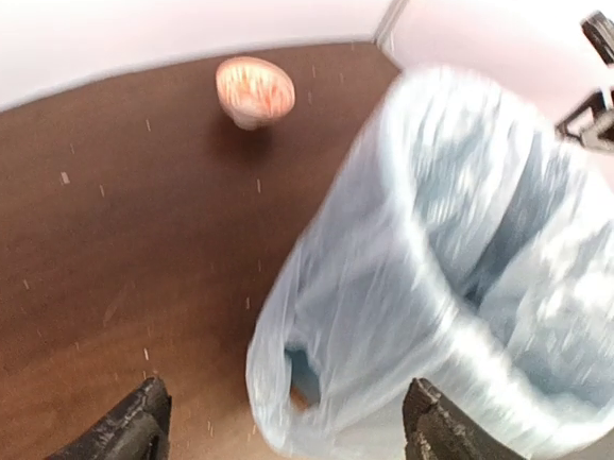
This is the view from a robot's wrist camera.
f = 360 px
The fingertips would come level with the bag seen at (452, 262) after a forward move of 0.178 m.
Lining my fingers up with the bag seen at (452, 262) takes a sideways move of 0.141 m to the right.
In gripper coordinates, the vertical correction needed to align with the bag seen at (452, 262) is 0.065 m down.
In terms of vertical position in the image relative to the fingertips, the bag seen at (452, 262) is further up.
